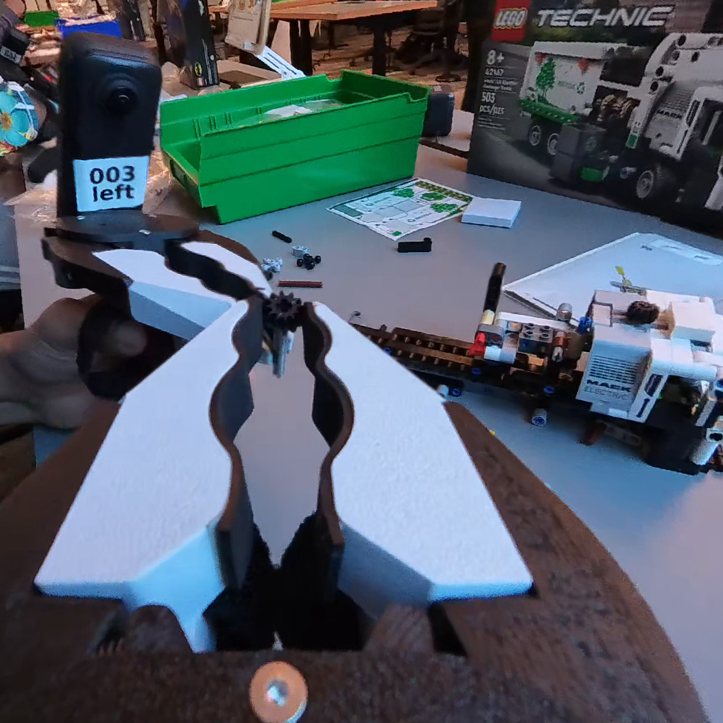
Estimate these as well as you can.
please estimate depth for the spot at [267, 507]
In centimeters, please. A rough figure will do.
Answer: It's roughly 25 cm from the lens.
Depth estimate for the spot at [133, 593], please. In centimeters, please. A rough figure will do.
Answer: About 6 cm from the camera.
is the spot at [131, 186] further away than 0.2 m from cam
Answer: yes
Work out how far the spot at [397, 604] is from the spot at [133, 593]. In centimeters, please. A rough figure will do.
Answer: About 4 cm.
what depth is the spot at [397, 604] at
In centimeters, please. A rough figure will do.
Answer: The camera is 7 cm from the spot at [397, 604].
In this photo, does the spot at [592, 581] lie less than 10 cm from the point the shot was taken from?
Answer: yes
